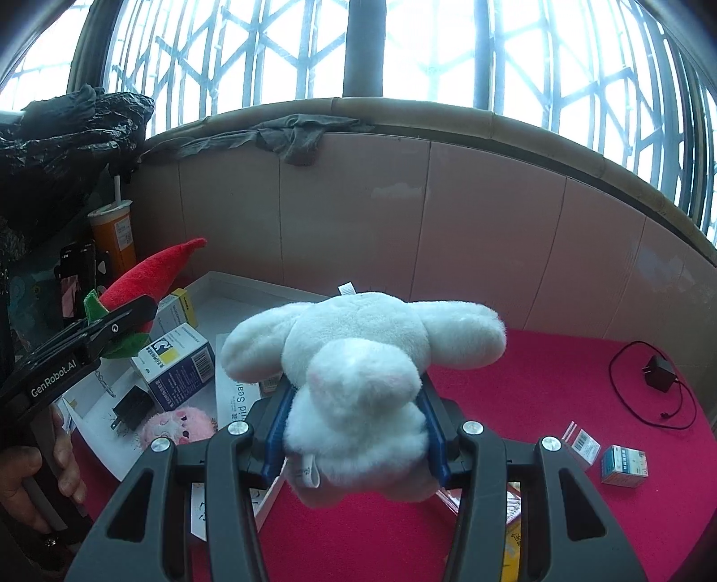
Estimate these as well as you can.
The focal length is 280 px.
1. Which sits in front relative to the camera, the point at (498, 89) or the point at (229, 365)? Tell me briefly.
The nearer one is the point at (229, 365).
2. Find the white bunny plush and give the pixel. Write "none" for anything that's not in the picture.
(359, 358)
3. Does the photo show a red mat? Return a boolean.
True
